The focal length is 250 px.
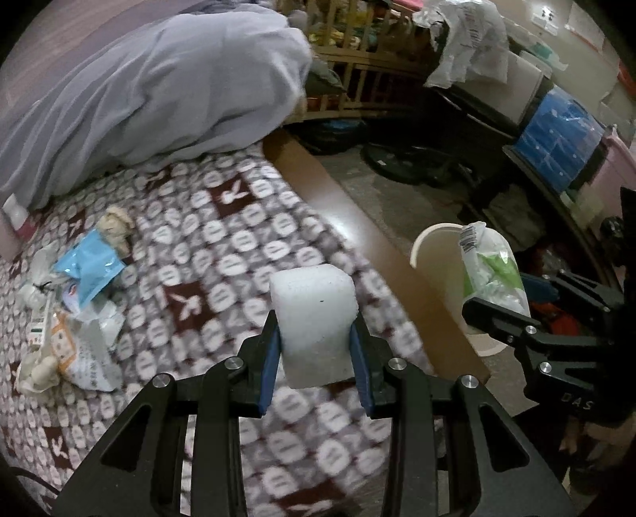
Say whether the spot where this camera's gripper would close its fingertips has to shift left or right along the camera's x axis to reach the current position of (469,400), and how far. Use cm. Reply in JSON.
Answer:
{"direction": "right", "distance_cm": 4.7}

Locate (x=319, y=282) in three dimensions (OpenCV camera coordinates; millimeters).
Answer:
(2, 10, 107)

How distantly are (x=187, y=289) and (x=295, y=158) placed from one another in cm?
24.0

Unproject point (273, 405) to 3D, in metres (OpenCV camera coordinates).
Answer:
(-0.031, 0.109, 0.159)

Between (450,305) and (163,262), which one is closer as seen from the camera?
(163,262)

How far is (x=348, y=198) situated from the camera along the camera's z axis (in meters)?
0.309

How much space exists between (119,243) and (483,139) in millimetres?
1284

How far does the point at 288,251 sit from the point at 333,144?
96.1cm

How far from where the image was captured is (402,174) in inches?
41.43

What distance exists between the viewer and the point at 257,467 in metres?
0.133

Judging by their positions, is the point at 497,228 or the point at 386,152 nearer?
the point at 497,228

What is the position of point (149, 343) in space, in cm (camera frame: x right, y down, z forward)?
(-15.9, 8.1, 18.7)

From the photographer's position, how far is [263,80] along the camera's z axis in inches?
9.92

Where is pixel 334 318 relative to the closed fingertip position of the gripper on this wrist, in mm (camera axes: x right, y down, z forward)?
(9, -9, -26)

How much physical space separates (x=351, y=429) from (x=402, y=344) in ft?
0.276

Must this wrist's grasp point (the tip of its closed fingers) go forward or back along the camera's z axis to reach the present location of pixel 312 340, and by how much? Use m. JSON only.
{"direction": "back", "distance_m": 0.031}

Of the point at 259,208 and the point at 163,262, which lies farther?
the point at 259,208

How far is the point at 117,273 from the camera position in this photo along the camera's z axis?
19.7 centimetres

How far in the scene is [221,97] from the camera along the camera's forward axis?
0.795ft

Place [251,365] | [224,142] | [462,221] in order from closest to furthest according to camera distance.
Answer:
1. [251,365]
2. [224,142]
3. [462,221]

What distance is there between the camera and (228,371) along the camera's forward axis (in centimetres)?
7.2

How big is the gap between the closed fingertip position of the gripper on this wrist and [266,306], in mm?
93

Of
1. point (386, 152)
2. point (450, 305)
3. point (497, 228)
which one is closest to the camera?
point (450, 305)

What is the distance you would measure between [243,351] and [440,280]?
0.580 meters

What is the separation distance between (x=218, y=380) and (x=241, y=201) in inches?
9.31

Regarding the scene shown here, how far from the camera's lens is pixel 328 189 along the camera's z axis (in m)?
0.313

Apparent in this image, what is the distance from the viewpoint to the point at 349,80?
2.701ft
